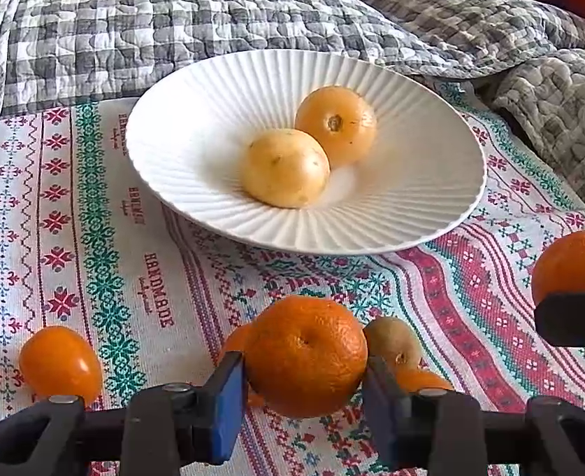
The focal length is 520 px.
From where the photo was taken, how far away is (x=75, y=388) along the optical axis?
0.192 m

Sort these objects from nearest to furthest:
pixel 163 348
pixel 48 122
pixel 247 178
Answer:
pixel 163 348 < pixel 247 178 < pixel 48 122

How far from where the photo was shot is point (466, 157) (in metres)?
0.304

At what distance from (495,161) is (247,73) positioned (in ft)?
0.645

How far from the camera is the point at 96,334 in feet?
0.761

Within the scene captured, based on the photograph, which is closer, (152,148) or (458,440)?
(458,440)

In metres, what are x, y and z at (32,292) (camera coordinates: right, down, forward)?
(-0.132, 0.027, 0.241)

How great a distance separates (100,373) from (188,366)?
0.043m

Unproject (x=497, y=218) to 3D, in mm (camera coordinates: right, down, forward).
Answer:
(134, -13, 323)

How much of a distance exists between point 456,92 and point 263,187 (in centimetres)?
24.1

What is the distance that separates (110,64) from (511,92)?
324mm

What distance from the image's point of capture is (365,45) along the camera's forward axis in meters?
0.403

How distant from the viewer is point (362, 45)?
40.3 cm

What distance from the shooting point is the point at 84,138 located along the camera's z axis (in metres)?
0.338

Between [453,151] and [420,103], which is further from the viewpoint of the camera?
[420,103]

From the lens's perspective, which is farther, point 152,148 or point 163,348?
point 152,148

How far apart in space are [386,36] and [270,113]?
13.8cm

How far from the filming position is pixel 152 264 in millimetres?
254

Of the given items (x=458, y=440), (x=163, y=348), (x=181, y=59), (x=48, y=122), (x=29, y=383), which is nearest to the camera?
(x=458, y=440)

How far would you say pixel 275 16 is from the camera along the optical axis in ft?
1.324

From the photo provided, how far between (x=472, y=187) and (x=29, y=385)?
0.244 meters

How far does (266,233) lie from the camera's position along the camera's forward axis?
0.242 m

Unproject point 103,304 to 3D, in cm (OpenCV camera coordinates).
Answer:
(-9.2, 3.2, 24.0)
